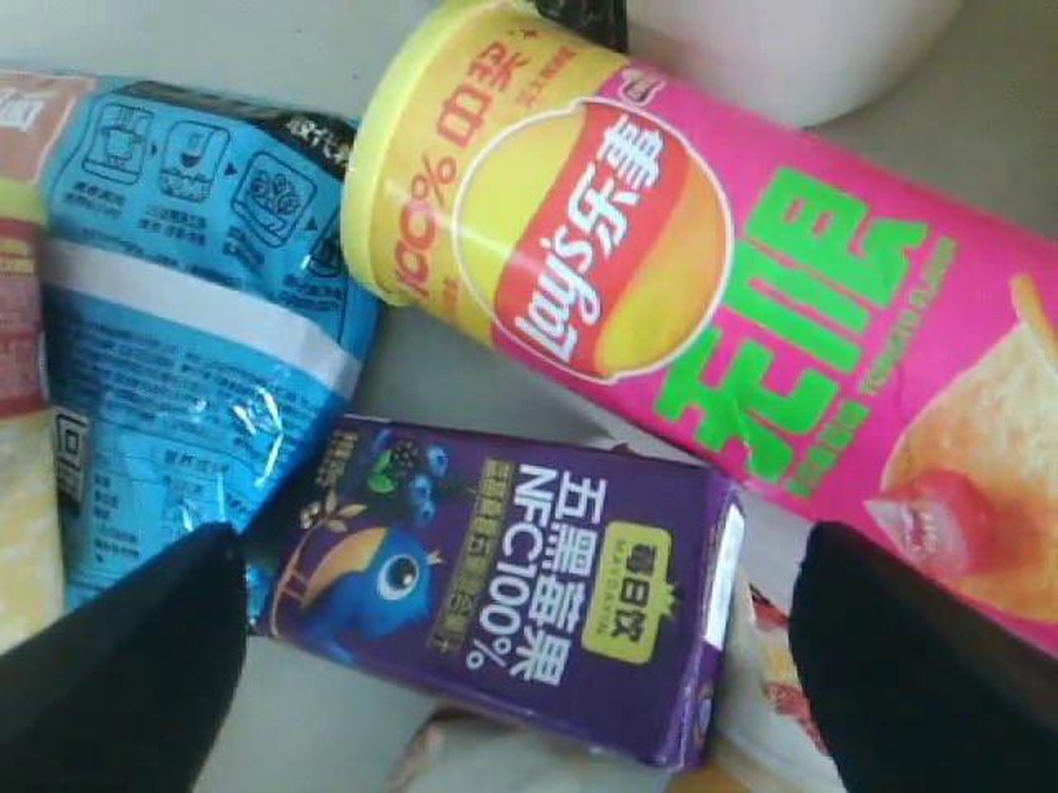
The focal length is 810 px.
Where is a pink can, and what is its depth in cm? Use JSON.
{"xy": [744, 316], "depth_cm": 13.2}
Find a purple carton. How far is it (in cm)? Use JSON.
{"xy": [498, 603], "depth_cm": 14.7}
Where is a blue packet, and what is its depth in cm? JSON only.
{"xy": [184, 316], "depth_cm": 17.2}
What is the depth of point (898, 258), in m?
0.129
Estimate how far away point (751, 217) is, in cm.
13.5
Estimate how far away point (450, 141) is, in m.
0.147
